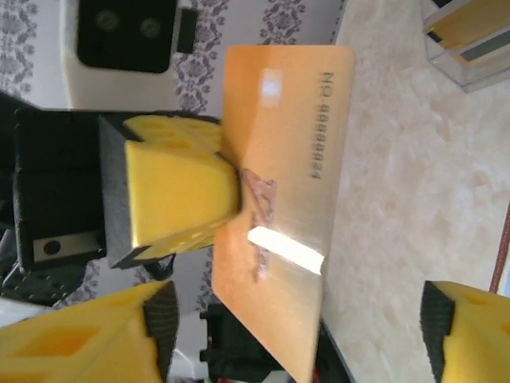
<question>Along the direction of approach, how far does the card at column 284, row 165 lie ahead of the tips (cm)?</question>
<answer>1.9 centimetres.</answer>
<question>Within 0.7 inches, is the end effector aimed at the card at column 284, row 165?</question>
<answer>Nope.</answer>
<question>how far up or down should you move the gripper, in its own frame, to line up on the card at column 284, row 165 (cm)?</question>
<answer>2.8 centimetres up.</answer>
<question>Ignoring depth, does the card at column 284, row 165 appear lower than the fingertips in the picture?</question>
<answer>Nope.</answer>
